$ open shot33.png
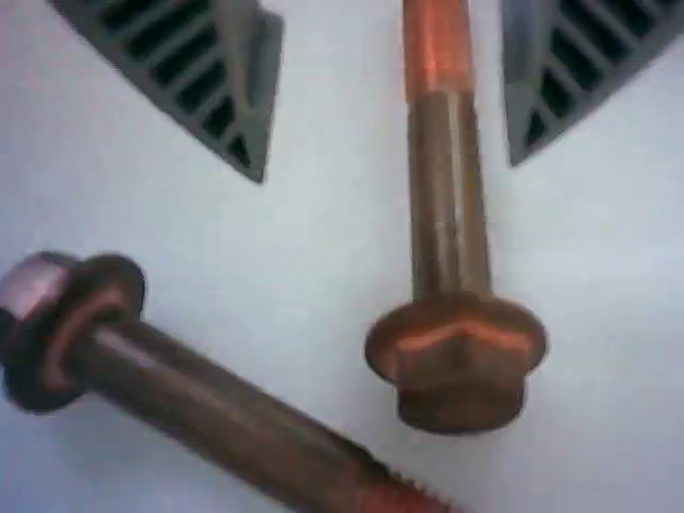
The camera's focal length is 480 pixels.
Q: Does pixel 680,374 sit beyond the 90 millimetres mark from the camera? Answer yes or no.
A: yes
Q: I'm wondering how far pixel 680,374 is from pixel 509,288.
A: ~78 millimetres
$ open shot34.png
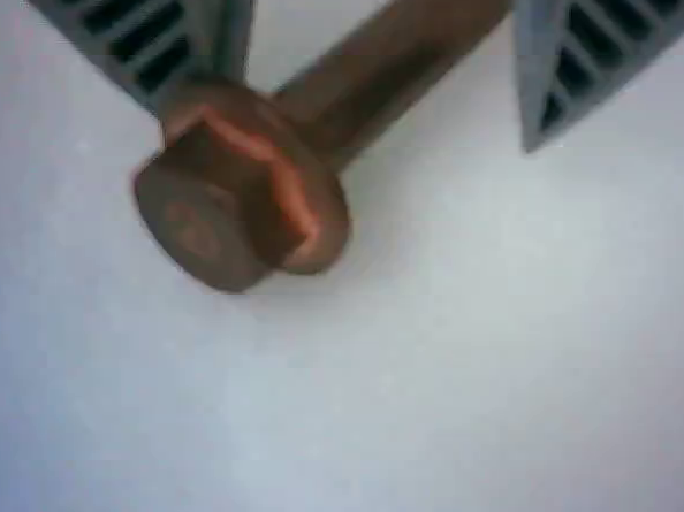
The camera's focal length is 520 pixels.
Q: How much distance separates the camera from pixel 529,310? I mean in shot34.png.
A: ~126 millimetres
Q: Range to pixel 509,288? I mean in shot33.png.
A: ~154 millimetres
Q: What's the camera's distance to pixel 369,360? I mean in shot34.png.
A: ~135 millimetres
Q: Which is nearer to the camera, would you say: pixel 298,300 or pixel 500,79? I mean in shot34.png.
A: pixel 500,79
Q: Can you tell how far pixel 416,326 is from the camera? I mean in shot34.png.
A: ~130 millimetres
